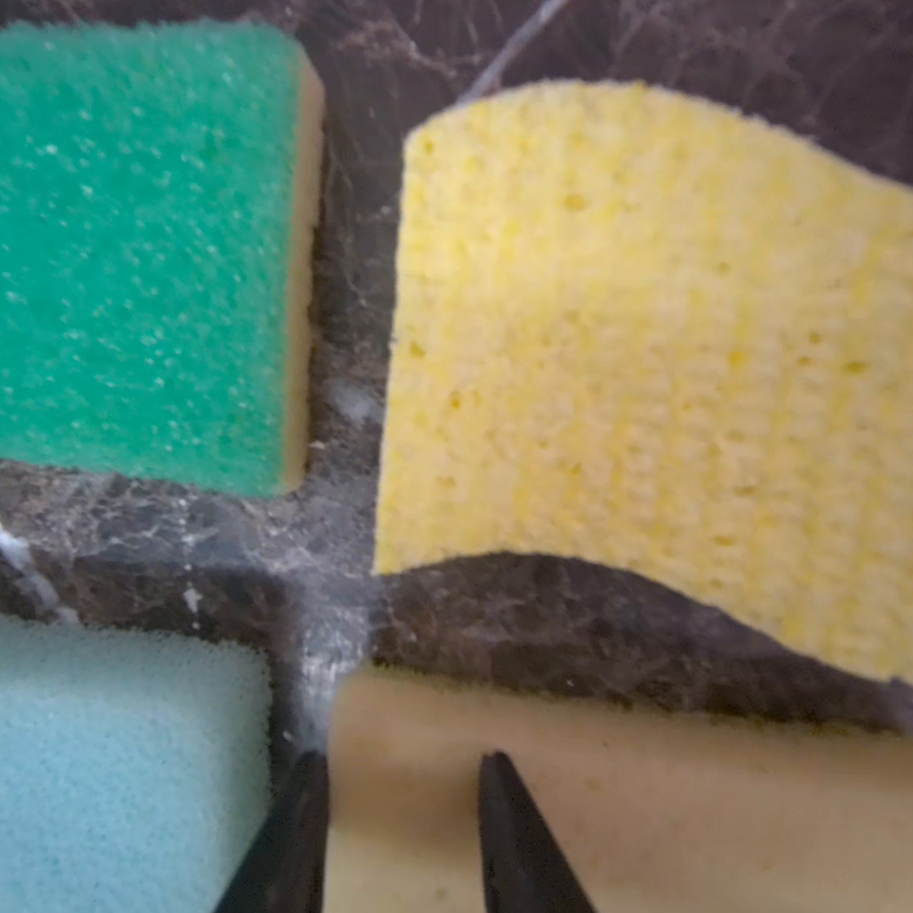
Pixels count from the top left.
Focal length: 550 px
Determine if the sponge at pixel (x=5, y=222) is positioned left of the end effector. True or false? true
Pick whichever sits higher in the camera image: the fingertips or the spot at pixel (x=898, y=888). The fingertips are higher in the camera image.
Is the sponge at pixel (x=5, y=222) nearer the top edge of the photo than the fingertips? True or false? True.
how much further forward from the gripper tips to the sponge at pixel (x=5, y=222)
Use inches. Moving straight along its axis, the tool tip reaches the level of the sponge at pixel (x=5, y=222) after 1.5 inches.
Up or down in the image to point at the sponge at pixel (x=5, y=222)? Seen from the hand camera, aiming at the sponge at pixel (x=5, y=222) calls for a shift up.
